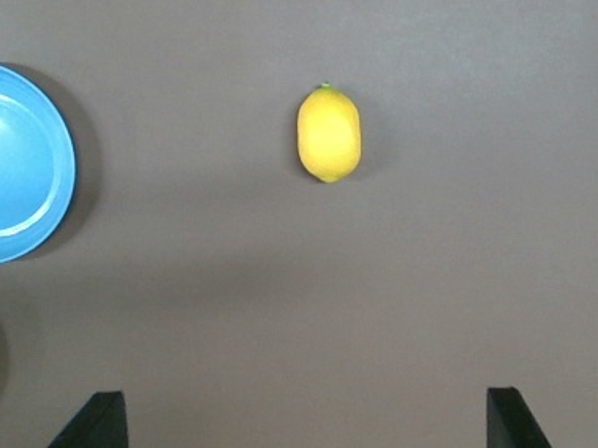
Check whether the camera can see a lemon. yes
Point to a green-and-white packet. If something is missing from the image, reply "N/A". N/A
